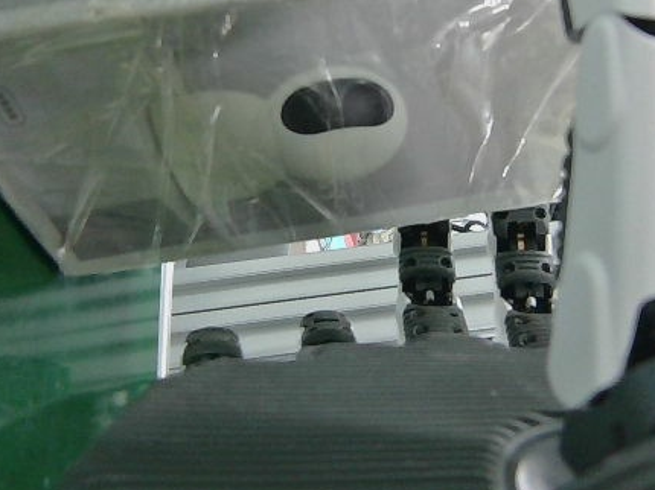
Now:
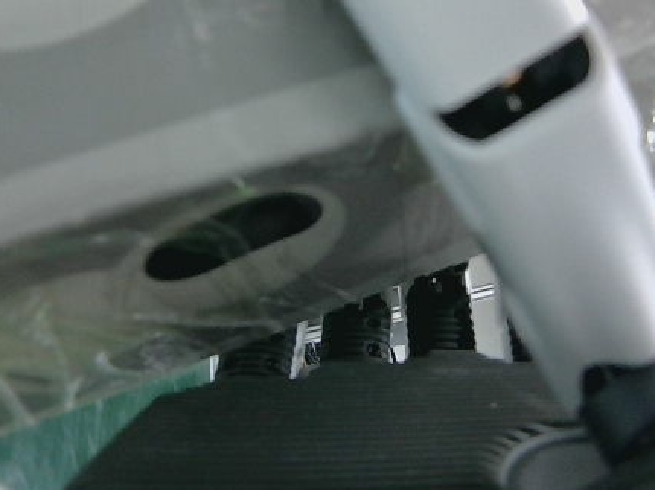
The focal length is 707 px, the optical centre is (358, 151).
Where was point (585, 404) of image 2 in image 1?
on the gripper
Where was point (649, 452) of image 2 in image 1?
on the gripper
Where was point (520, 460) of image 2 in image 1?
on the gripper
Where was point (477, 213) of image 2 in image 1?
moved
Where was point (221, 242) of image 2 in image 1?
on the gripper
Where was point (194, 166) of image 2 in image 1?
out of view
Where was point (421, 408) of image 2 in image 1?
on the gripper
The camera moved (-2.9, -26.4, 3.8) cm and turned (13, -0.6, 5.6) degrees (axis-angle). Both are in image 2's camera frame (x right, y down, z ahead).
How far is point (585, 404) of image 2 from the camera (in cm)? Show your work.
Same point in image 1: it moves with the camera, so can't triangulate
Depth ≈ 7.5 cm
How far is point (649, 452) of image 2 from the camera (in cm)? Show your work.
Same point in image 1: it moves with the camera, so can't triangulate
Depth ≈ 6.6 cm
